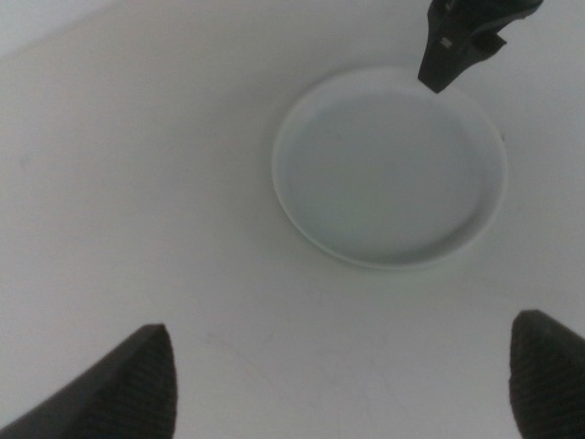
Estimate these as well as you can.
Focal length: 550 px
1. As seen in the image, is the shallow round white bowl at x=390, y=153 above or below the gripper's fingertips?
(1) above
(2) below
(1)
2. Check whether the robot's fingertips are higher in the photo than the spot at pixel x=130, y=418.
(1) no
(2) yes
(2)
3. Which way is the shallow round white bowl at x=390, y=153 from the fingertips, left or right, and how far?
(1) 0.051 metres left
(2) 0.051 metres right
(2)
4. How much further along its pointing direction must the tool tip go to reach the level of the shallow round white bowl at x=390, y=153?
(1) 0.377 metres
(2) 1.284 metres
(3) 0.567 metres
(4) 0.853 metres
(1)
